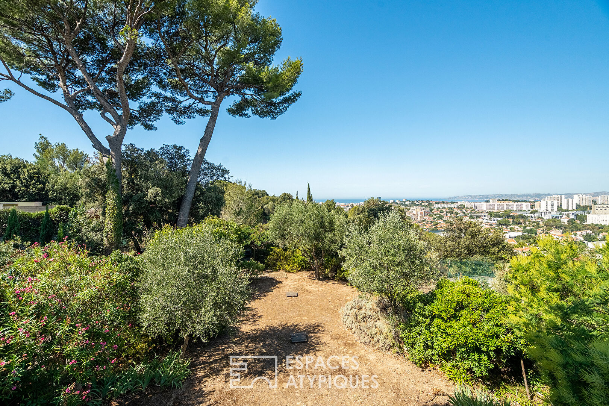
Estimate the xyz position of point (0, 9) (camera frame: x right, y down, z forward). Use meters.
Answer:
(-12.75, -8.14, 9.39)

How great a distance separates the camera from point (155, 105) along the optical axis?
14641 millimetres

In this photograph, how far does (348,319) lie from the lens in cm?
692

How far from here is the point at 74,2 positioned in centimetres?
1059

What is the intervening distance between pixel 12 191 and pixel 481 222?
46.8m

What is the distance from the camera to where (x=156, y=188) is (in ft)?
41.8

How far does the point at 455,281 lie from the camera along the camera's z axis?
6727mm

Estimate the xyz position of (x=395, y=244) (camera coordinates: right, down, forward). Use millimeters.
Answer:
(2415, 1100, 5922)

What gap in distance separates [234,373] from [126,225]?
491 inches

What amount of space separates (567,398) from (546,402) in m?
0.43

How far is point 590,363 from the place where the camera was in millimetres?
1920

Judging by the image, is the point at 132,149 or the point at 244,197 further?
the point at 244,197

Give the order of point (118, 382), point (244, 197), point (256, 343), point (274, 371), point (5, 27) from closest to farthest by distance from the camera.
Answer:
point (118, 382)
point (274, 371)
point (256, 343)
point (5, 27)
point (244, 197)

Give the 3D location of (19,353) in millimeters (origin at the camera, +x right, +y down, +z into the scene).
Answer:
(-3105, 1646, 2438)

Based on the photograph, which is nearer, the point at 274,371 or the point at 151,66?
the point at 274,371

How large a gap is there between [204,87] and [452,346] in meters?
17.8

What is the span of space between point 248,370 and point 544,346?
16.7ft

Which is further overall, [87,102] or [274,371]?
[87,102]

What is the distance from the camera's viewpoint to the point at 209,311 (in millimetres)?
4359

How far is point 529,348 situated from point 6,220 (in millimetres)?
21684

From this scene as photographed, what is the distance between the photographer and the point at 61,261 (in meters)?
4.07

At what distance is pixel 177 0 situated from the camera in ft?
36.8

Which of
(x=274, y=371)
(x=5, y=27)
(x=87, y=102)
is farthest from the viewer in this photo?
(x=87, y=102)
